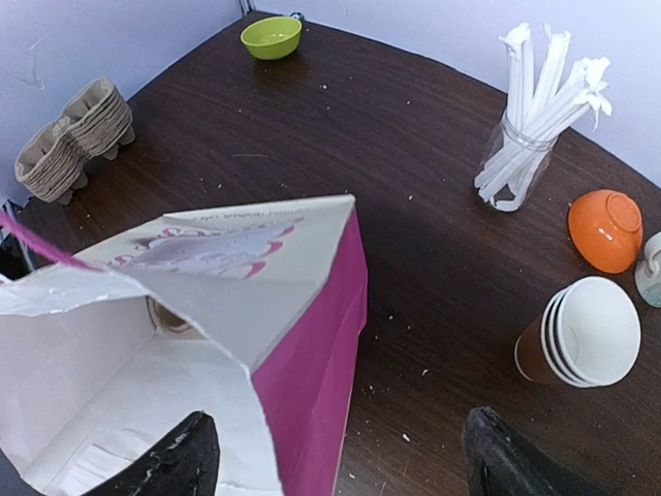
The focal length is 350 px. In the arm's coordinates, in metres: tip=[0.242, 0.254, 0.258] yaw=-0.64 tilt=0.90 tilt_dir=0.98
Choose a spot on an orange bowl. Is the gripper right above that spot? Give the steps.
Orange bowl: at (604, 217)
Going straight down, the gripper lands at: (357, 422)
Gap right in the image ~ 0.311 m
Gap up in the image ~ 0.185 m
Image right, in the arm's axes = (cos(yaw), sin(yaw)) = (cos(-0.64), sin(-0.64)) = (0.802, -0.597)
Image up, in the arm's axes = (-sin(yaw), cos(yaw)) = (0.597, 0.802)
Move = gap right * image right + gap up * image up = 0.311 * (0.802, -0.597) + 0.185 * (0.597, 0.802) = (0.360, -0.037) m
Goal = tip + move = (0.242, 0.254) + (0.360, -0.037) = (0.602, 0.217) m
Length of the move = sqrt(0.360**2 + (-0.037)**2) = 0.362 m
Lined up (within 0.02 m)? 0.362 >= 0.02, so no
